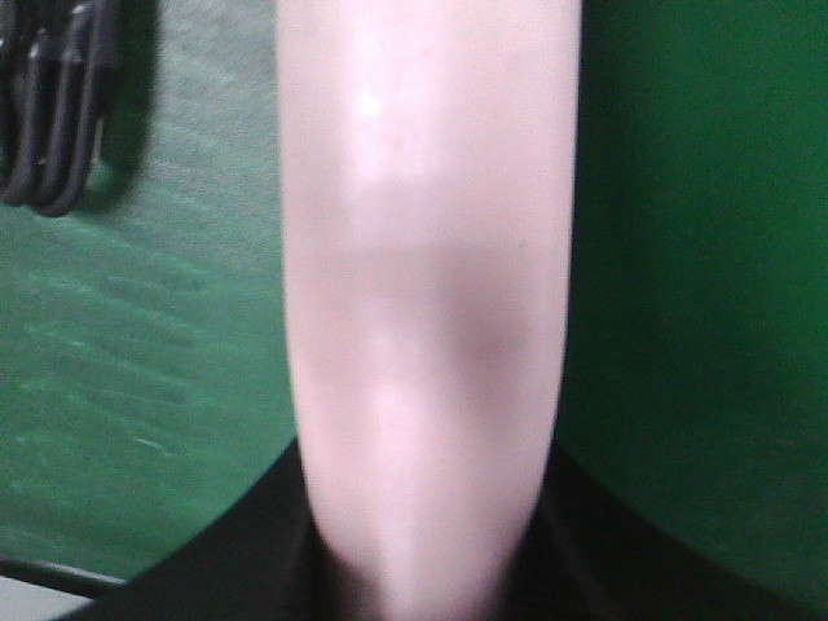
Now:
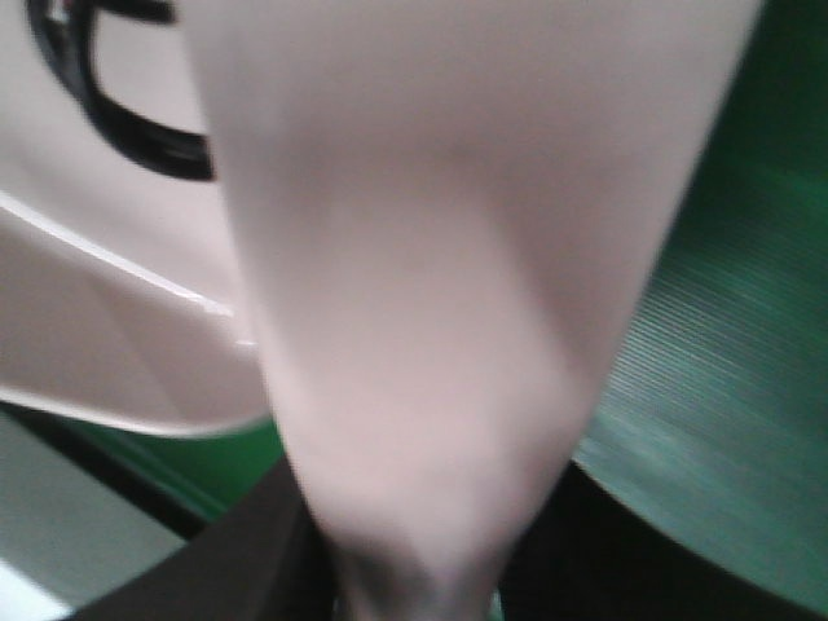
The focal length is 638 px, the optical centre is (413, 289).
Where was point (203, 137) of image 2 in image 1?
out of view
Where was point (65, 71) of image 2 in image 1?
out of view
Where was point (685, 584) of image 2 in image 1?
on the gripper
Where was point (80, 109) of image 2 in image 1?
out of view
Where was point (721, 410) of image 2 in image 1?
[126, 262]
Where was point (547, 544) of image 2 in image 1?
on the gripper
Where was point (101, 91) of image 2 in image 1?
out of view
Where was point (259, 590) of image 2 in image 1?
on the gripper
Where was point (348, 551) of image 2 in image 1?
on the gripper
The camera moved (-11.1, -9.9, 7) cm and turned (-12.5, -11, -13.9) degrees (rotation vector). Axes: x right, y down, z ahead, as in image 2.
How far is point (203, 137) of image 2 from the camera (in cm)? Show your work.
In image 1: out of view, so can't triangulate
Depth by eye ≈ 15.5 cm
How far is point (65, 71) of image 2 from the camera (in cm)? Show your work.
In image 1: out of view, so can't triangulate
Depth by eye ≈ 16.9 cm
